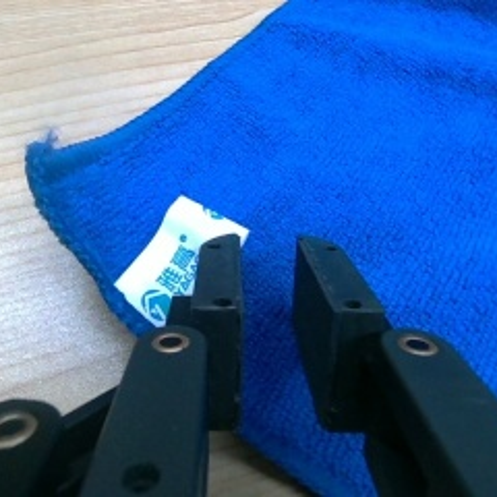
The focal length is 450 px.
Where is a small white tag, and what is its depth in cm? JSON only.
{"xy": [158, 276], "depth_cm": 9.9}
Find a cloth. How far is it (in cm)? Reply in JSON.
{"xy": [425, 131], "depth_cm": 14.0}
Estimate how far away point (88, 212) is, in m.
0.107
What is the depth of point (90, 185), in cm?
11.1
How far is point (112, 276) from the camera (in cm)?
9.9
